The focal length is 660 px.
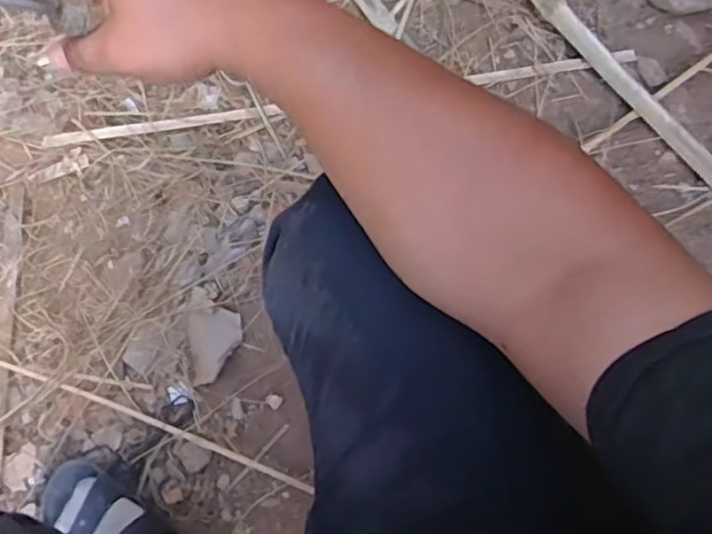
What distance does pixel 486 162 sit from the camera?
316 millimetres

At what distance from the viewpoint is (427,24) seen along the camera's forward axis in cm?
90.5

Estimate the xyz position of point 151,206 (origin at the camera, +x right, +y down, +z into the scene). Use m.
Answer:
(-0.263, -0.077, 0.840)

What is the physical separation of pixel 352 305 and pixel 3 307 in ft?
1.970

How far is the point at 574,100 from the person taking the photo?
0.899m

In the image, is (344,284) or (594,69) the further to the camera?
(594,69)

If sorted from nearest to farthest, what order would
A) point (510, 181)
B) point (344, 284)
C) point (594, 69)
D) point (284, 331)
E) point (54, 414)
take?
point (510, 181)
point (344, 284)
point (284, 331)
point (54, 414)
point (594, 69)

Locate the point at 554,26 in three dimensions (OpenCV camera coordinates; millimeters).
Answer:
(263, -319, 887)

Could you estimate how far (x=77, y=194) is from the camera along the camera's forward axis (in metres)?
0.875

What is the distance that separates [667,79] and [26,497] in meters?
0.975

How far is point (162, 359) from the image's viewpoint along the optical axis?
0.815m

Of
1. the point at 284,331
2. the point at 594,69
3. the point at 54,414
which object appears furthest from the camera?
the point at 594,69

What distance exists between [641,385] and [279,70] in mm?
229

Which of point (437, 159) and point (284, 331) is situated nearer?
point (437, 159)

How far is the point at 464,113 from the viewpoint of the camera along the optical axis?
1.069 feet

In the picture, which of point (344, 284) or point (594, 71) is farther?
point (594, 71)

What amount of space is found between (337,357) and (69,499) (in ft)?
1.727

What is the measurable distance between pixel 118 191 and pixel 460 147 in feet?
2.136

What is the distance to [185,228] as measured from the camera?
0.855 meters

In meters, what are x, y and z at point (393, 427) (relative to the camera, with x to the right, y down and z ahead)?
(0.023, 0.100, 0.410)

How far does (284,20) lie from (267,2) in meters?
0.014

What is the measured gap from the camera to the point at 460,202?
31.8cm

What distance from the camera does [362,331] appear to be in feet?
1.330
